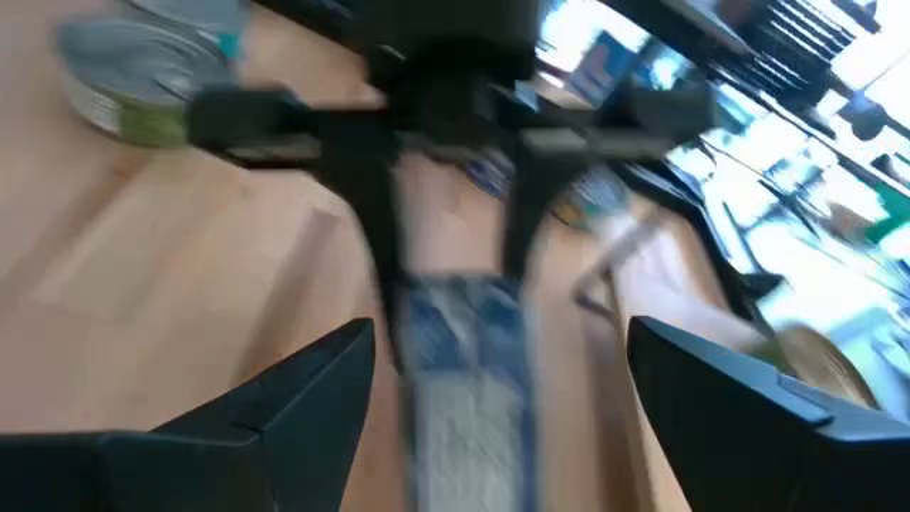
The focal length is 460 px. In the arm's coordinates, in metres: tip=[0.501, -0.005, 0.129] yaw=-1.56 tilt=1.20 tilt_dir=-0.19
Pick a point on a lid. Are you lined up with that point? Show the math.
Lid: at (150, 63)
Spot straight below the gripper: (439, 407)
Offset right in the picture ≈ -0.162 m
Offset up in the picture ≈ 0.195 m
Picture right, in the arm's axes = (cos(yaw), sin(yaw)) = (cos(-1.56), sin(-1.56)) = (0.011, -1.000)
Picture up, in the arm's axes = (-sin(yaw), cos(yaw)) = (1.000, 0.011)
Move = offset right * picture right + offset up * picture up = -0.162 * (0.011, -1.000) + 0.195 * (1.000, 0.011) = (0.193, 0.164) m
New position = tip + move = (0.501, -0.005) + (0.193, 0.164) = (0.694, 0.159) m
Distance to move = sqrt(0.193^2 + 0.164^2) = 0.253 m
Lined up (within 0.02 m)? 0.253 >= 0.02, so no
